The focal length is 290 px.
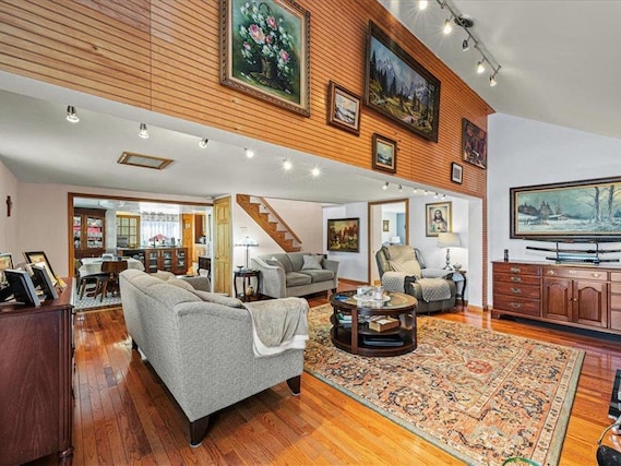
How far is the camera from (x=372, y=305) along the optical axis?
129 inches

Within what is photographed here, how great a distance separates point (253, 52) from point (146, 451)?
8.53 feet

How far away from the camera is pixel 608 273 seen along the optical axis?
3514mm

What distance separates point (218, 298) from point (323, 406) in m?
1.16

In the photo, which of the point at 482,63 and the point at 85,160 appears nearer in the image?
the point at 482,63

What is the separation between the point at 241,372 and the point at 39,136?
2953 mm

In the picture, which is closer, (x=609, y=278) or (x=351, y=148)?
(x=351, y=148)

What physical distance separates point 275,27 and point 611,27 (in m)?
2.23

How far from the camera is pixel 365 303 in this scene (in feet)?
10.9

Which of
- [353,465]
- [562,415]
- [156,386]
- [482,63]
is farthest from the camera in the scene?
[482,63]

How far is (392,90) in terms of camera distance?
10.0 ft

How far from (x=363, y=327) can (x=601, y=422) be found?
6.57 ft

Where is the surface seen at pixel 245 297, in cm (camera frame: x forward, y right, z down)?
(631, -138, 137)

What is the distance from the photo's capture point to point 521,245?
4.69 metres

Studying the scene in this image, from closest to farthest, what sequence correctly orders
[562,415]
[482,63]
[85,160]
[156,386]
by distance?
[562,415] → [156,386] → [482,63] → [85,160]

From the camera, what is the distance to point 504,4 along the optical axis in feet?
7.00

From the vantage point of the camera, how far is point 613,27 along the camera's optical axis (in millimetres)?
1835

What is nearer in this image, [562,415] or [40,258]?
[562,415]

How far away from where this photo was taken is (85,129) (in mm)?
2703

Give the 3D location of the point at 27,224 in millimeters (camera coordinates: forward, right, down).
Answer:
(5184, -4778, -149)

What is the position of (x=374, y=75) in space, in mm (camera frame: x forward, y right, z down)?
(2833, 634, -1530)

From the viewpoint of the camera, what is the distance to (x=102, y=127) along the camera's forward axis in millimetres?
2636

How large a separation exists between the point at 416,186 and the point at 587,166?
2673 mm
